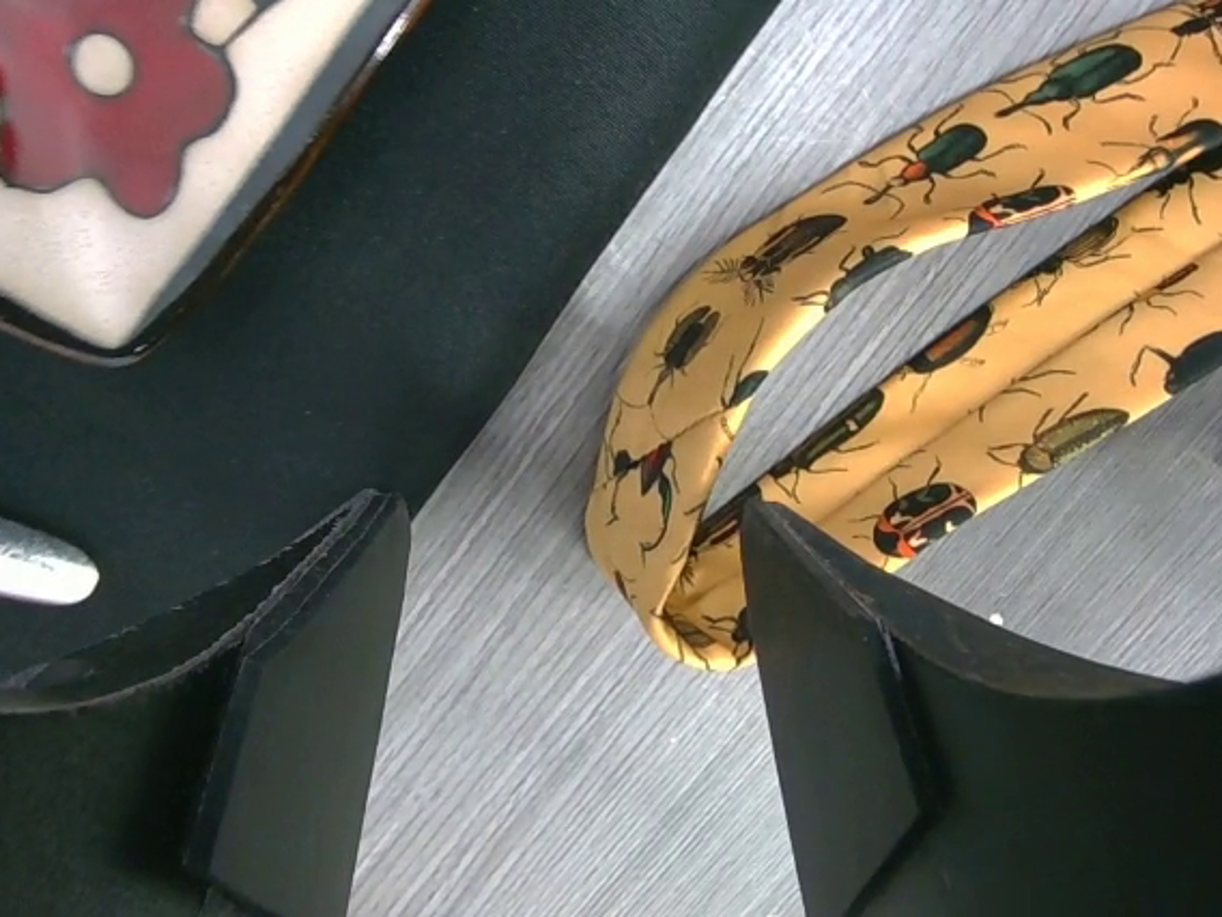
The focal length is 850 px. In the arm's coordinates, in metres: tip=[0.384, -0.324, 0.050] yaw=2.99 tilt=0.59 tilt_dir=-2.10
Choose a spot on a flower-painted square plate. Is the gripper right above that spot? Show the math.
Flower-painted square plate: pixel (132, 57)
Going straight down, the gripper lands at: (538, 445)
Gap right in the image ~ -0.062 m
Gap up in the image ~ 0.074 m
Image right, in the arm's axes = (cos(yaw), sin(yaw)) = (cos(2.99), sin(2.99)) = (-0.989, 0.151)
Image up, in the arm's axes = (-sin(yaw), cos(yaw)) = (-0.151, -0.989)
Move = gap right * image right + gap up * image up = -0.062 * (-0.989, 0.151) + 0.074 * (-0.151, -0.989) = (0.050, -0.083) m
New position = tip + move = (0.384, -0.324) + (0.050, -0.083) = (0.434, -0.407) m
Distance to move = sqrt(0.050**2 + (-0.083)**2) = 0.097 m
Lined up (within 0.02 m)? 0.097 >= 0.02, so no
